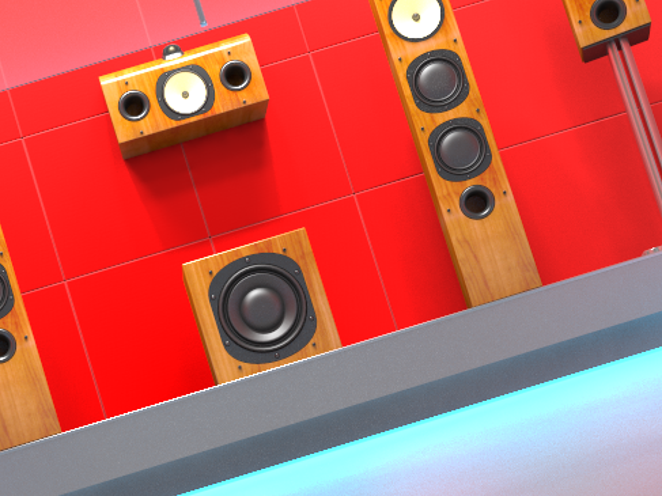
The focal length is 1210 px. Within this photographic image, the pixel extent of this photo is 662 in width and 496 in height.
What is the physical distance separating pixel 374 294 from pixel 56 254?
1.06m

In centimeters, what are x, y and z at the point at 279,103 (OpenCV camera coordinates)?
(-17, -48, 407)

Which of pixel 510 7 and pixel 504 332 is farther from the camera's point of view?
pixel 510 7

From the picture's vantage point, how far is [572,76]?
4192 mm

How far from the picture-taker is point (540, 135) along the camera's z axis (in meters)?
4.15

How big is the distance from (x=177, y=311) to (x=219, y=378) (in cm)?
67

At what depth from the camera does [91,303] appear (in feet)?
12.8

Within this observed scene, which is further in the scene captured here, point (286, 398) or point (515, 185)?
point (515, 185)

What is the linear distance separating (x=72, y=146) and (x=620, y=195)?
5.99 feet

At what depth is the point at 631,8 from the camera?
3636 millimetres

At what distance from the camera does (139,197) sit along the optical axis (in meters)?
3.97

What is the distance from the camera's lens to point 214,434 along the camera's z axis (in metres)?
3.10

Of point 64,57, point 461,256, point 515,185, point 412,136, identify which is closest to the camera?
point 64,57

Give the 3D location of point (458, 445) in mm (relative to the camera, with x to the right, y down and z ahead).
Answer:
(226, 350, 2153)

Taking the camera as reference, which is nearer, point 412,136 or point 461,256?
point 461,256

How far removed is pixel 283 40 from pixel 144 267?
2.93 feet

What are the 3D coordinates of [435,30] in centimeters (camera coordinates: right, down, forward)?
(30, -63, 360)

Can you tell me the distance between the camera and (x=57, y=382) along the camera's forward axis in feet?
12.6

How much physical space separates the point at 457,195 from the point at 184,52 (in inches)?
39.4

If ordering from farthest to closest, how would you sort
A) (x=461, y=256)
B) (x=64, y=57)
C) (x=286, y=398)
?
1. (x=461, y=256)
2. (x=286, y=398)
3. (x=64, y=57)

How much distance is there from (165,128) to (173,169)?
25 centimetres

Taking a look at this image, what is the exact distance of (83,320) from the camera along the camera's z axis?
389 centimetres

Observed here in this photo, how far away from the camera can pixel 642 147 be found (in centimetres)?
366
